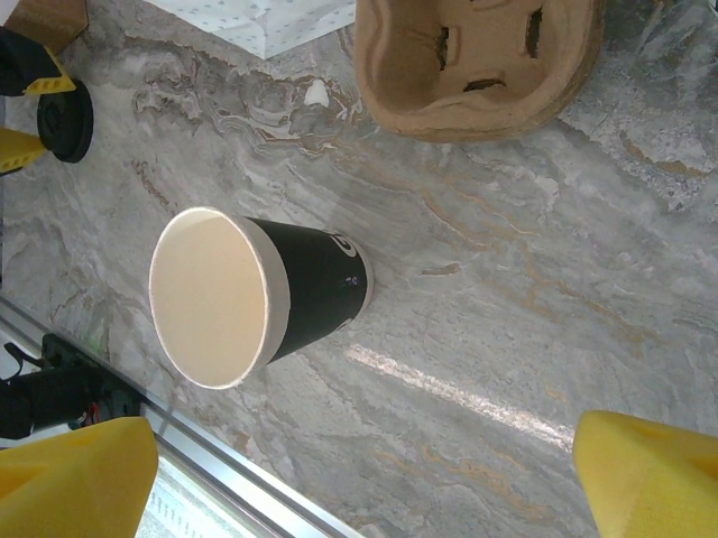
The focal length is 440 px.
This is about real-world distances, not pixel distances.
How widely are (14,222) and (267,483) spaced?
0.510m

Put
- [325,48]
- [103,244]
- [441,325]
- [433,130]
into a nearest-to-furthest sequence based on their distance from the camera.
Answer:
[433,130], [441,325], [325,48], [103,244]

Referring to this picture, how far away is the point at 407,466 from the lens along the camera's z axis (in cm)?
28.1

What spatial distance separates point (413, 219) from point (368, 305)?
0.065m

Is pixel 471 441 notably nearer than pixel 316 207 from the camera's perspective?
Yes

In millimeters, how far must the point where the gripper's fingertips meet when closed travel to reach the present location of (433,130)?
143

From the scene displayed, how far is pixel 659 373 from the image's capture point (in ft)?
0.669

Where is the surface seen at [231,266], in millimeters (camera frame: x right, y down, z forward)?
(-63, -2, 216)

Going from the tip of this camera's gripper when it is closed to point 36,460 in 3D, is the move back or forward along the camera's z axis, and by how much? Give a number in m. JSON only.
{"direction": "back", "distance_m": 0.022}

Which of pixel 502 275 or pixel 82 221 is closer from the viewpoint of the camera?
pixel 502 275

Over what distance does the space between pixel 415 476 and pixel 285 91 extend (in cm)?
27.9

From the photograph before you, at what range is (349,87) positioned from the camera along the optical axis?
285 millimetres

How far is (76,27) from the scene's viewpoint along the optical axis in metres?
0.449

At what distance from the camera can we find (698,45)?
18.8 centimetres

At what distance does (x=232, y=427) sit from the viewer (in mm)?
371

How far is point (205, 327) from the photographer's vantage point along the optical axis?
0.732 ft

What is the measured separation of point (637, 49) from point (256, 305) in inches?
8.44

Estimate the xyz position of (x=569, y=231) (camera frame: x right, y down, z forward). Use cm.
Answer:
(10.6, -1.9, 22.1)

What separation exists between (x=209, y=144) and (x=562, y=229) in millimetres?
280

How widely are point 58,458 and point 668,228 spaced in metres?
0.234

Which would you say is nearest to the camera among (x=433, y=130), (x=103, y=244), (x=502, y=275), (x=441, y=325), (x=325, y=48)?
(x=433, y=130)

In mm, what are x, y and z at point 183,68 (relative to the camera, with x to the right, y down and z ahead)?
(-152, -173, 374)

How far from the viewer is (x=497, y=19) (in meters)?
0.217

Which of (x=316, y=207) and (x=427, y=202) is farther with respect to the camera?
(x=316, y=207)

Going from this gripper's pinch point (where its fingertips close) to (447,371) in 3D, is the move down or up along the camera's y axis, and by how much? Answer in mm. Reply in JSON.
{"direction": "down", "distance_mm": 26}

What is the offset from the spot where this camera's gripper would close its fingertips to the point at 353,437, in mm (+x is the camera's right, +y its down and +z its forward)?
(-6, 81, 210)

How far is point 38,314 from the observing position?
56.2cm
